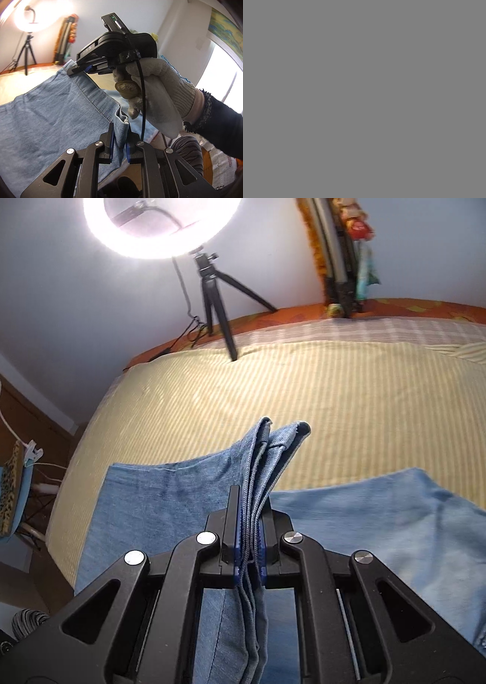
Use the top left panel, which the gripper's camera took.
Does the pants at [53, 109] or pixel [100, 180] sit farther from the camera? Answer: the pants at [53, 109]
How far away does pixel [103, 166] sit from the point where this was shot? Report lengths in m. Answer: 0.117 m
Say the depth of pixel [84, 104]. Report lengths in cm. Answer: 17.5 cm
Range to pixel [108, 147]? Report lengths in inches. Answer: 2.9 in
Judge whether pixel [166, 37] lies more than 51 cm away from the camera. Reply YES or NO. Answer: YES
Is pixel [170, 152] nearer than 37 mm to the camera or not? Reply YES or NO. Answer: NO
